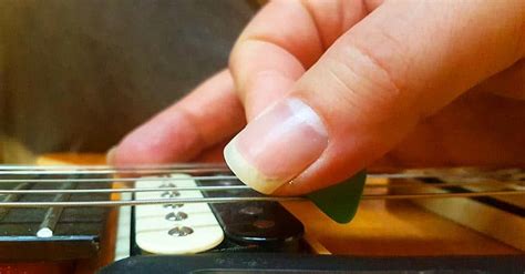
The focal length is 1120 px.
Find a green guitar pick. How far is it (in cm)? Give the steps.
Location: (340, 198)
Endpoints: (321, 210), (366, 179)
Apparent size = sqrt((366 - 321)**2 + (210 - 179)**2) = 55 px
Physical size ~ 1.1 cm
Depth = focal length * physical size / apparent size = 1120 * 1.1 / 55 = 22.4 cm
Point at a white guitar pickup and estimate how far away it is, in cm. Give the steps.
Location: (175, 220)
Endpoints: (135, 198), (219, 243)
Apparent size = sqrt((219 - 135)**2 + (243 - 198)**2) = 95 px
Physical size ~ 1.9 cm
Depth = focal length * physical size / apparent size = 1120 * 1.9 / 95 = 22.4 cm
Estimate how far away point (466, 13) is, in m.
0.22
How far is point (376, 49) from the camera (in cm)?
21.6
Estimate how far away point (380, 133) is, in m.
0.22
